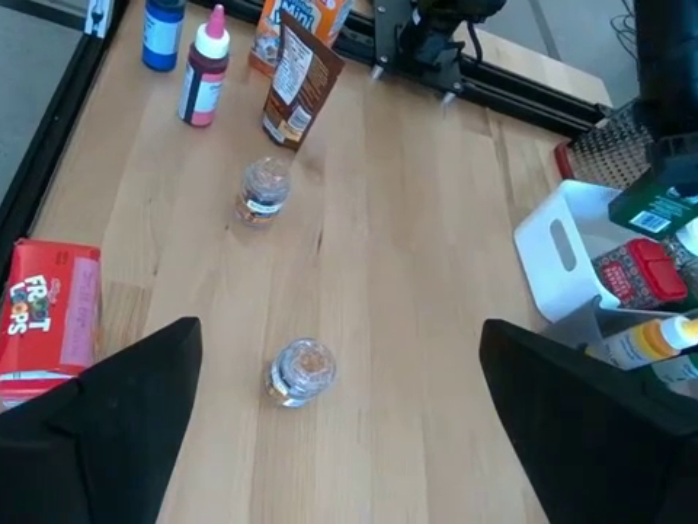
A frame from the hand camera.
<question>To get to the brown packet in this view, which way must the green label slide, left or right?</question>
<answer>left</answer>
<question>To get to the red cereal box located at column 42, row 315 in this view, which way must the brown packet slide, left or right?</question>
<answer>left</answer>
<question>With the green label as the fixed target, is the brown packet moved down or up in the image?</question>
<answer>down</answer>
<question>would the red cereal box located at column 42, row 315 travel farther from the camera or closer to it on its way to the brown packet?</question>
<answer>farther</answer>
